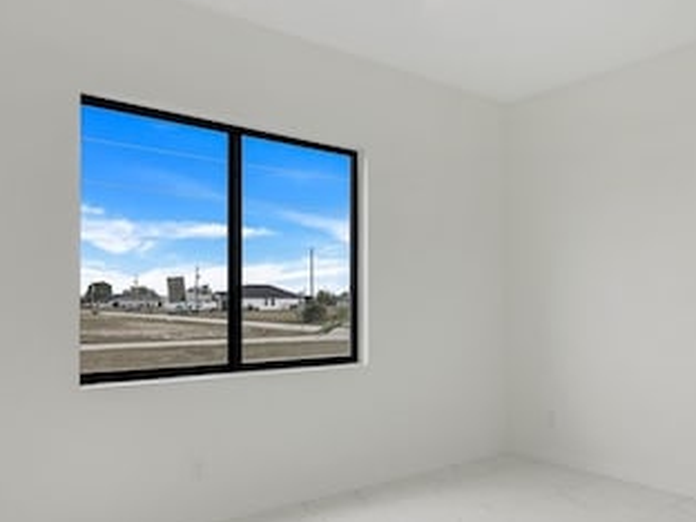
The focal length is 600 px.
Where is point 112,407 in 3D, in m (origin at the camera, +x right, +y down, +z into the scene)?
(-1.08, 0.69, 2.87)

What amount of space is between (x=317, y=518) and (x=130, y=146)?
7.12ft

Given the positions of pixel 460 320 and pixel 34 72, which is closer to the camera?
pixel 34 72

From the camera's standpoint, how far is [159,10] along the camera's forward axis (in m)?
3.11

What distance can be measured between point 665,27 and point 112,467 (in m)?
3.64

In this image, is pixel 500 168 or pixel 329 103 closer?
pixel 329 103

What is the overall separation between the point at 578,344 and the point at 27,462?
10.7 feet

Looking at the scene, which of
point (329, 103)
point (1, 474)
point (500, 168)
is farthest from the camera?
point (500, 168)

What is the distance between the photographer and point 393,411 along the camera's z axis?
381 centimetres

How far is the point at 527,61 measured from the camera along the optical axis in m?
3.79

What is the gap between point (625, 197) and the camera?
12.4 feet

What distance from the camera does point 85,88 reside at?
289cm

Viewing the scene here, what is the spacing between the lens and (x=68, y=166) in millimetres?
2822

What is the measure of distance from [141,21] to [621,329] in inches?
128

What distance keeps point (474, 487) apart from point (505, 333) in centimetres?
128

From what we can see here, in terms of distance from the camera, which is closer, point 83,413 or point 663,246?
point 83,413

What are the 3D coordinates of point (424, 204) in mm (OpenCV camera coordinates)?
(535, -372, 4074)

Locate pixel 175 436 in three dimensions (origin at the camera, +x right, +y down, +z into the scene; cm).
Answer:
(-84, 88, 302)

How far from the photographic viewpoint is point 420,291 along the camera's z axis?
4004mm

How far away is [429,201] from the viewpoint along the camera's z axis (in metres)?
4.10

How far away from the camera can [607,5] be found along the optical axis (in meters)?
3.06

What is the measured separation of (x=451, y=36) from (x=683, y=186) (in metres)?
1.63

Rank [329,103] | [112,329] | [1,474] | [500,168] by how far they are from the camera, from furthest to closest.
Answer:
1. [500,168]
2. [329,103]
3. [112,329]
4. [1,474]
